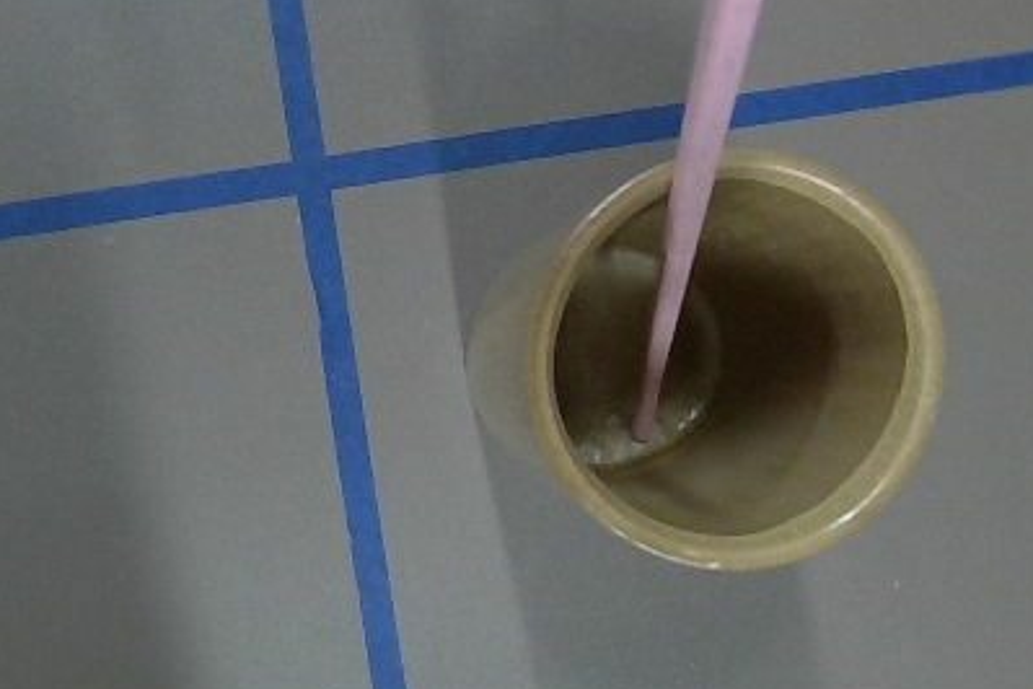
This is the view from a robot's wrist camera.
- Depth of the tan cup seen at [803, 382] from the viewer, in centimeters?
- roughly 28.9 cm
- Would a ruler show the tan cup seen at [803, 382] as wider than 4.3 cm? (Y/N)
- Y
